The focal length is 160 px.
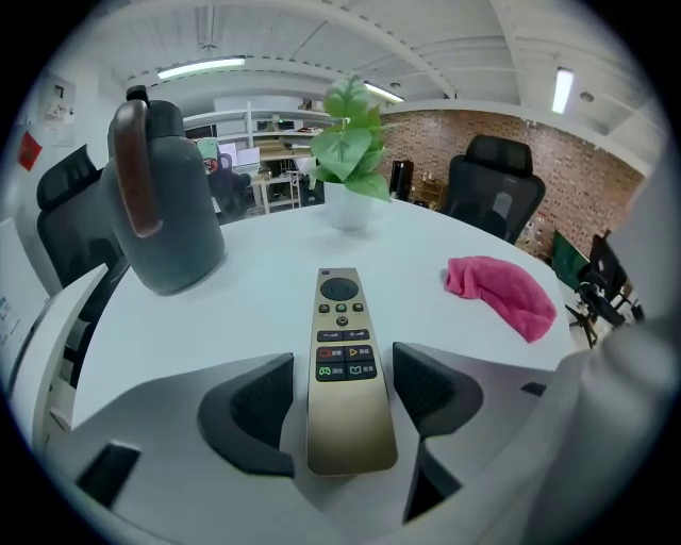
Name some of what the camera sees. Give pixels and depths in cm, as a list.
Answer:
- remote (344,350): 9.3 cm

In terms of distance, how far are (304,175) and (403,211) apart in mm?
2330

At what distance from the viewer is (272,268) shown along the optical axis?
7.79 inches

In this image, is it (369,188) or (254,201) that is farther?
(254,201)

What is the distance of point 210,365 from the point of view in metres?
0.093

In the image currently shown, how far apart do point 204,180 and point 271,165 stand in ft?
11.675

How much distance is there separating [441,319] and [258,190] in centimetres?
310.7

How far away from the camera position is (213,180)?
1064 millimetres

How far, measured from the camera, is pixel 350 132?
0.143 m

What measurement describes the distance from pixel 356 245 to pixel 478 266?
0.569 feet

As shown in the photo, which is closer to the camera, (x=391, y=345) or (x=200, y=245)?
(x=391, y=345)

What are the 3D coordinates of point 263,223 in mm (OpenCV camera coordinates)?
(-179, -104, 334)

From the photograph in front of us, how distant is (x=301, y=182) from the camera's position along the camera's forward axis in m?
2.376

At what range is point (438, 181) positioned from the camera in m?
3.321

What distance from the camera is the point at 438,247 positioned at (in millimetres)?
266

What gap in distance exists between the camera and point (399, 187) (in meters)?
3.828

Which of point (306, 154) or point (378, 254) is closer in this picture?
point (378, 254)

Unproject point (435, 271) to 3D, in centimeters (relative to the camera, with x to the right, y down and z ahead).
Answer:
(13.0, 0.4, 20.5)
